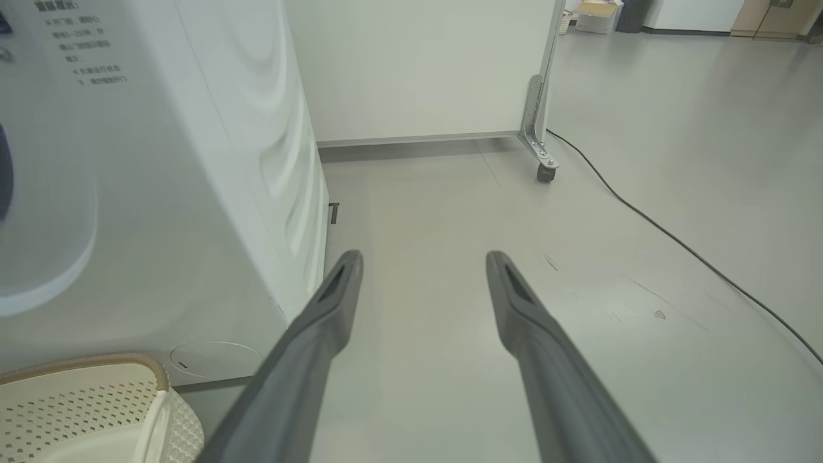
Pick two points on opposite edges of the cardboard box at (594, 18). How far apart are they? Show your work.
Physical size ≈ 27.8 cm
Edges: (578, 18), (617, 18)
Size in pixels = 617 − 578 = 39 px
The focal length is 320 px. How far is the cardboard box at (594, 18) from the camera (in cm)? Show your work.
Depth = focal length × physical size / size in pixels = 320 × 27.8 / 39 = 228.1 cm
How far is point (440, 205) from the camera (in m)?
0.801
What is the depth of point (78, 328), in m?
0.324
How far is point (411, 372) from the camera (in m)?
0.484
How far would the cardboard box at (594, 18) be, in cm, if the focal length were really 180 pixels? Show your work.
Depth = focal length × physical size / size in pixels = 180 × 27.8 / 39 = 128.3 cm
